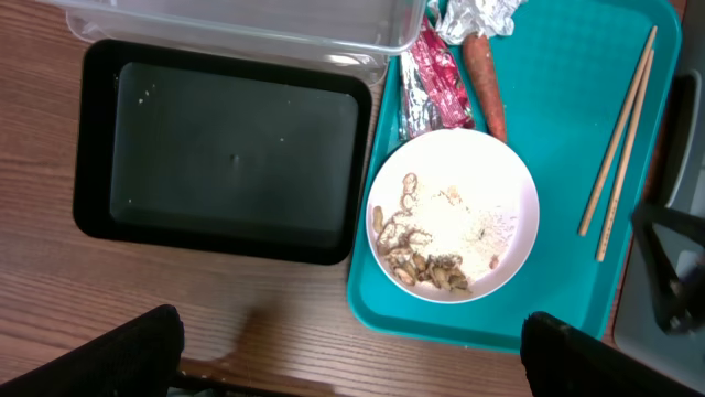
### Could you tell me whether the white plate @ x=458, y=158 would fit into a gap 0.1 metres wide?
nope

